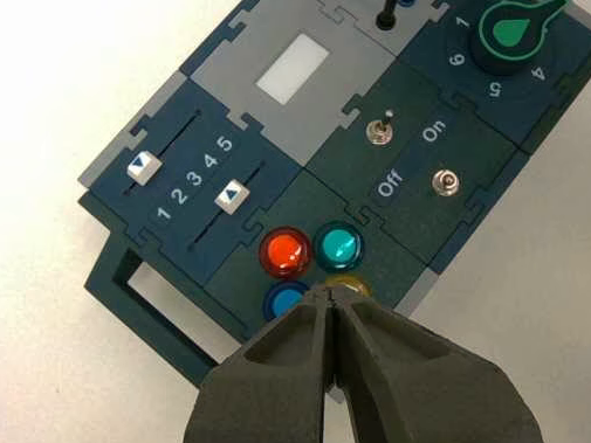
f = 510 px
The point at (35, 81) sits 42.9 cm from the camera.
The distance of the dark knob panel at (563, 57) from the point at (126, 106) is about 33.3 cm.
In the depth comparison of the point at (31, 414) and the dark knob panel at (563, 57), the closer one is the dark knob panel at (563, 57).
